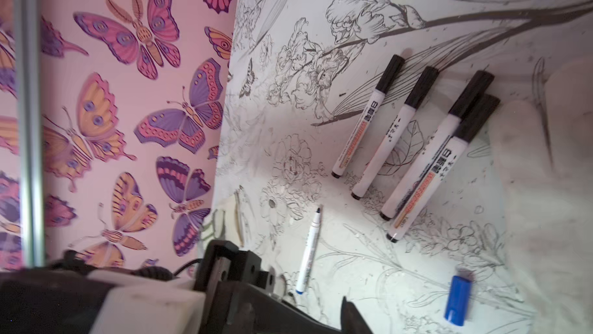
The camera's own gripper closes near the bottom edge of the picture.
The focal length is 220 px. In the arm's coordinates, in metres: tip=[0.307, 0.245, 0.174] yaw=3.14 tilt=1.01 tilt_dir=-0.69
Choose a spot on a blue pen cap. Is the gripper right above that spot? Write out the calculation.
Blue pen cap: pixel (459, 300)
Where the gripper would land: (440, 266)
Error right in the image ≈ 0.015 m
Error up in the image ≈ -0.021 m
Image right, in the arm's axes = (cos(yaw), sin(yaw)) = (cos(3.14), sin(3.14)) = (-1.000, 0.002)
Image up, in the arm's axes = (-sin(yaw), cos(yaw)) = (-0.002, -1.000)
Move = error right × image right + error up × image up = 0.015 × (-1.000, 0.002) + (-0.021) × (-0.002, -1.000) = (-0.015, 0.021) m
Target = tip + move = (0.307, 0.245) + (-0.015, 0.021) = (0.292, 0.266) m
Distance to move = √((-0.015)² + 0.021²) = 0.026 m
Lined up (within 0.02 m)? 0.026 ≥ 0.02, so no
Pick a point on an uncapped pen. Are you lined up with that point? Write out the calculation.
Uncapped pen: pixel (309, 251)
Where the gripper would land: (440, 266)
Error right in the image ≈ -0.164 m
Error up in the image ≈ -0.005 m, after correcting for the viewing angle (in raw pixels, the point is above the landing spot)
Image right, in the arm's axes = (cos(yaw), sin(yaw)) = (cos(3.14), sin(3.14)) = (-1.000, 0.002)
Image up, in the arm's axes = (-sin(yaw), cos(yaw)) = (-0.002, -1.000)
Move = error right × image right + error up × image up = -0.164 × (-1.000, 0.002) + (-0.005) × (-0.002, -1.000) = (0.164, 0.005) m
Target = tip + move = (0.307, 0.245) + (0.164, 0.005) = (0.471, 0.250) m
Distance to move = √(0.164² + 0.005²) = 0.164 m
Lined up (within 0.02 m)? 0.164 ≥ 0.02, so no
